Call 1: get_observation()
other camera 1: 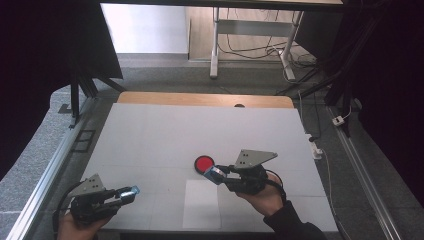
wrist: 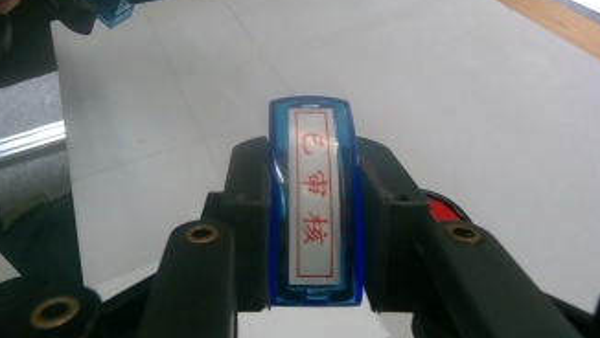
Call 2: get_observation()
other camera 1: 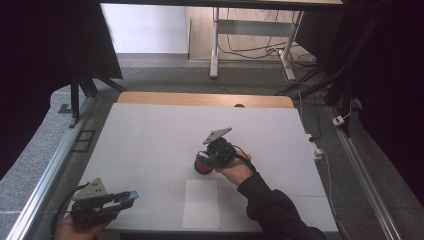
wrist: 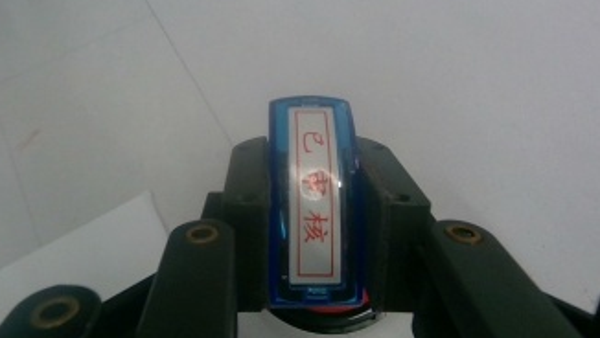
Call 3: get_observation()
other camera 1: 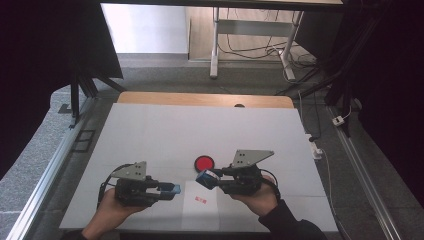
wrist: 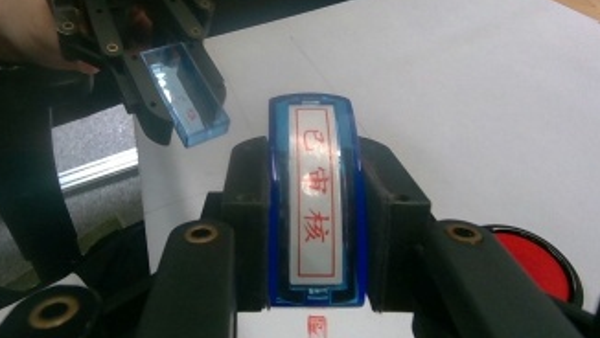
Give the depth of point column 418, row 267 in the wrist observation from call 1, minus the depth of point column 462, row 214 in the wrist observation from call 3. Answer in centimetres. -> -21.5 cm
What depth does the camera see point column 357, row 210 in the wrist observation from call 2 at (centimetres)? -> 8.7 cm
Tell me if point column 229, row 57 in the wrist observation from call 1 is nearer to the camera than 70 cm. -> yes
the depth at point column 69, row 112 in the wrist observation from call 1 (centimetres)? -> 34.2 cm
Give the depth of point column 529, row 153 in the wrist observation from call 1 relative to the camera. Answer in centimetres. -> 33.2 cm
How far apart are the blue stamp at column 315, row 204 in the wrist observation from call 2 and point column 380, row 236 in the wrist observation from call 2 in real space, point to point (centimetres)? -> 1.5 cm
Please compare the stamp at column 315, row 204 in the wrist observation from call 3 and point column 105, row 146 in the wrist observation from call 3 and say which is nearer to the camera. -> the stamp at column 315, row 204 in the wrist observation from call 3
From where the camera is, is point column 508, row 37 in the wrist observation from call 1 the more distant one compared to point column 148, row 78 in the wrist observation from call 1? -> yes
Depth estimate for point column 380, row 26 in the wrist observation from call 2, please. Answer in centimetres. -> 21.1 cm
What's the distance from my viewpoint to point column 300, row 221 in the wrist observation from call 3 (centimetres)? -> 8.5 cm
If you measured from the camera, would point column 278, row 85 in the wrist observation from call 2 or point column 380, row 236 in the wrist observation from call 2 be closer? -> point column 380, row 236 in the wrist observation from call 2
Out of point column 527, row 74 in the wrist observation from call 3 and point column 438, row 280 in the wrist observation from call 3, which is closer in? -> point column 438, row 280 in the wrist observation from call 3
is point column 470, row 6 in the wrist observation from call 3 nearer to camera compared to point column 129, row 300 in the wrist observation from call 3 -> no
